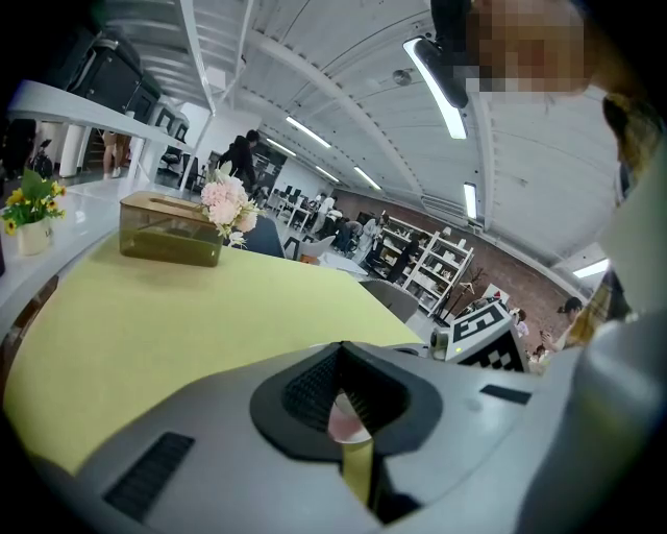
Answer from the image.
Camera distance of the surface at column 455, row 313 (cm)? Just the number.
329.2
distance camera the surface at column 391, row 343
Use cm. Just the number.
37.2
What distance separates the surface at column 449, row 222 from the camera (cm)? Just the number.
378.5
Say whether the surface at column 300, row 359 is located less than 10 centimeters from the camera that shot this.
yes
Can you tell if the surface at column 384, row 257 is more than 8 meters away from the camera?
no
